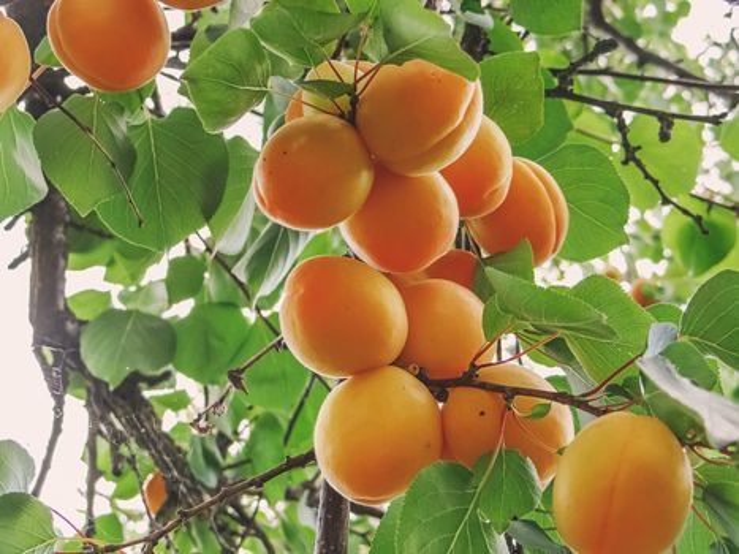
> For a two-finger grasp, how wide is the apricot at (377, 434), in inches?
Measured across, the apricot at (377, 434) comes to 1.8 in.
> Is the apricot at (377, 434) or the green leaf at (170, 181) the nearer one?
Comparing the apricot at (377, 434) and the green leaf at (170, 181), the smaller distance from the camera belongs to the apricot.
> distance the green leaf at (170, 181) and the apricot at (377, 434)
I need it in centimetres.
A string stretched from the green leaf at (170, 181) to the apricot at (377, 434) would measure 20.5 cm.
